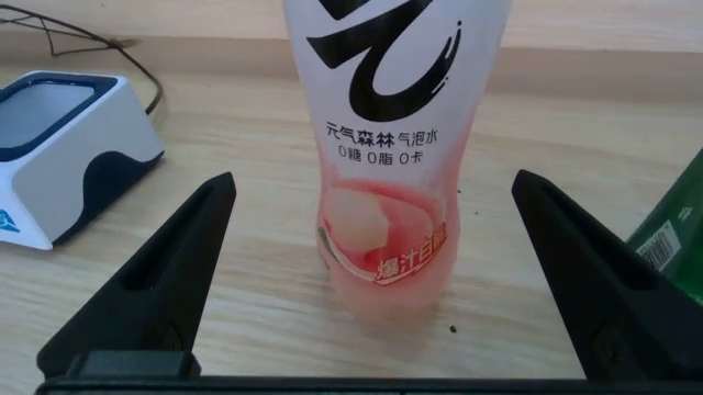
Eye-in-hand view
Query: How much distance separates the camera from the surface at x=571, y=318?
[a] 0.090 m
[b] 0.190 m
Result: a
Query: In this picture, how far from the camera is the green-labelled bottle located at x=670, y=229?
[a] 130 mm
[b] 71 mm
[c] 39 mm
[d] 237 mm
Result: a
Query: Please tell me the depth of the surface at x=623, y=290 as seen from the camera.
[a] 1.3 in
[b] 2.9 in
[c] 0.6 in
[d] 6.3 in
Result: b
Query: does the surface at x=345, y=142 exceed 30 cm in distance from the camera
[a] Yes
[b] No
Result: b
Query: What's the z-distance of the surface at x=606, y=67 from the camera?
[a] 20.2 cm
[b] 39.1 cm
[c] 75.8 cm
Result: b
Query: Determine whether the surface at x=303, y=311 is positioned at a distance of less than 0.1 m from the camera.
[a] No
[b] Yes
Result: a
